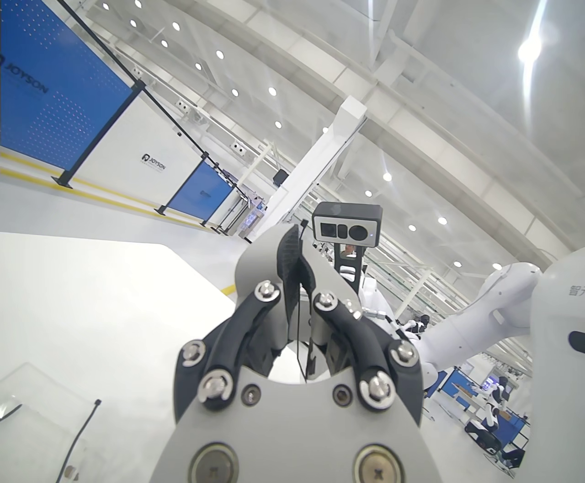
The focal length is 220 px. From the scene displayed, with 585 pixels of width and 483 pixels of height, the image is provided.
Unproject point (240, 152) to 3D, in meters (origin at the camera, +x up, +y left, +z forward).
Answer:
(2.767, 1.697, 6.709)

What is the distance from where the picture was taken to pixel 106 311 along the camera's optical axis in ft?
1.064

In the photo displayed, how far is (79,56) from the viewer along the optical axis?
4.564 feet

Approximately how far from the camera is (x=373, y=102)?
5273mm

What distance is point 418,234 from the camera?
6.585 meters

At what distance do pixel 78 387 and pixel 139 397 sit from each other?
68 millimetres

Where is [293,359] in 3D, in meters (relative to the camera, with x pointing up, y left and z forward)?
(-0.319, 0.006, 0.587)

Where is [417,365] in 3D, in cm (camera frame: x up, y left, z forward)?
(-4.2, -4.1, 7.2)

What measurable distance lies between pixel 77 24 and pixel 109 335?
2.382m

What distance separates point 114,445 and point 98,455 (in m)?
0.018

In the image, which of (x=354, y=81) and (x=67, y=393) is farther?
(x=354, y=81)

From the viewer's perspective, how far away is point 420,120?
518.8 centimetres

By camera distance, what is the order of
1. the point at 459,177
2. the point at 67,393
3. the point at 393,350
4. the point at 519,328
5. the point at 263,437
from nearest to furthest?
the point at 263,437 < the point at 393,350 < the point at 67,393 < the point at 519,328 < the point at 459,177

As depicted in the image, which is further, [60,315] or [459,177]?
[459,177]

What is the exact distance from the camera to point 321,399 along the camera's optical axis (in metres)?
0.062

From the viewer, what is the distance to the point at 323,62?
17.839 feet

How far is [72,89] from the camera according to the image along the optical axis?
1.481 metres

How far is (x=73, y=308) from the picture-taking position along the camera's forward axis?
287 millimetres

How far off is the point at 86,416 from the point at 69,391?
3.2cm

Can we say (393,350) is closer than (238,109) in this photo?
Yes

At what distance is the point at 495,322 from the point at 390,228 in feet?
22.716

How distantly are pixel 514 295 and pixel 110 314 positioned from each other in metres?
0.722

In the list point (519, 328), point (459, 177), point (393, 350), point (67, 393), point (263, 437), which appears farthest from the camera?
point (459, 177)
